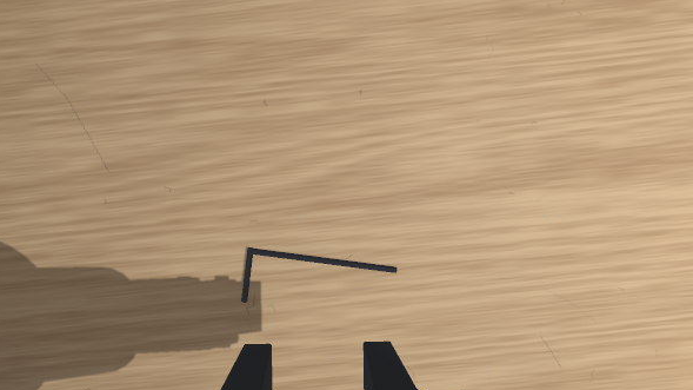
Please estimate the fingertips' distance from the hex key near column 304, row 258. (in centimeters) Roughly is fine. Just the number.
Answer: 8
Tell me the horizontal and vertical moves to align the end effector with the surface at column 599, row 215. (in centimeters) Roughly is fine. Just the number. Count left and up as positive.
Answer: (-14, 4)
Give me the range from the camera to the surface at column 599, row 215. (in centimeters) Roughly is fine. Just the number.
Answer: 21
